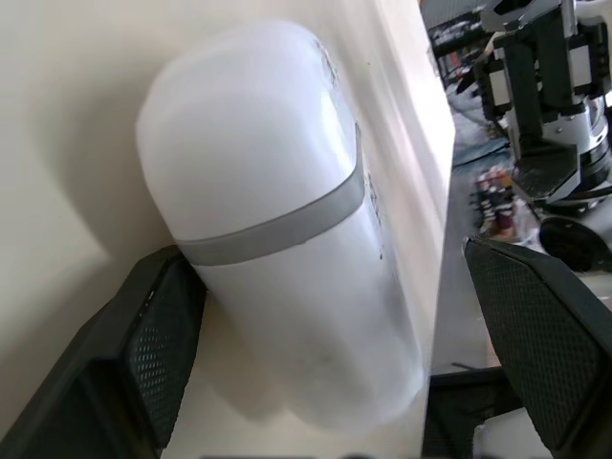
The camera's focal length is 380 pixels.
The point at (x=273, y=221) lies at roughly 6.7 centimeters from the camera.
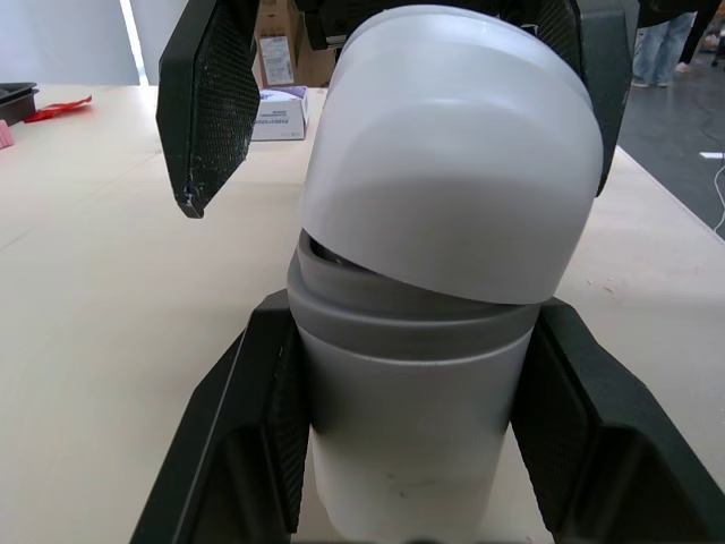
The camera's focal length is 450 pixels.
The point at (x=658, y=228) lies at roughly 23.1 centimeters from the camera.
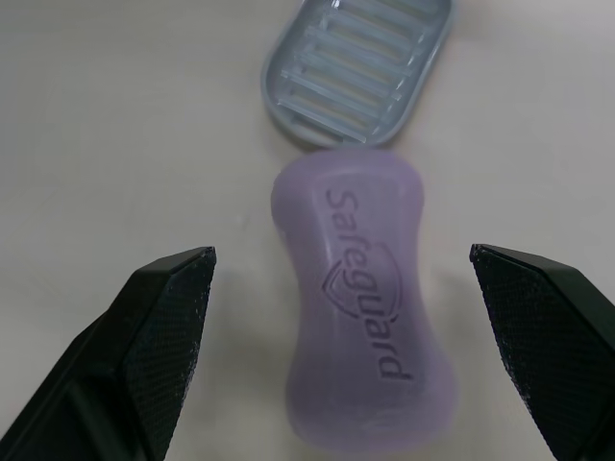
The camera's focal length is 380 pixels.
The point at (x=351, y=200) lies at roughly 10.9 centimeters from the camera.
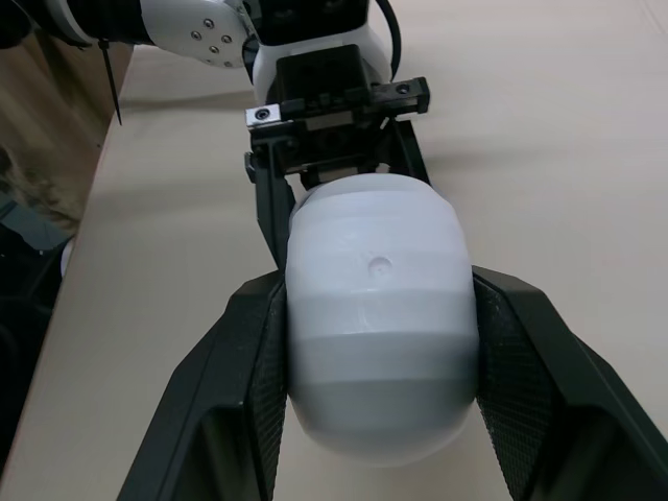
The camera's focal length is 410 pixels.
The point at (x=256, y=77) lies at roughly 17.7 centimeters from the camera.
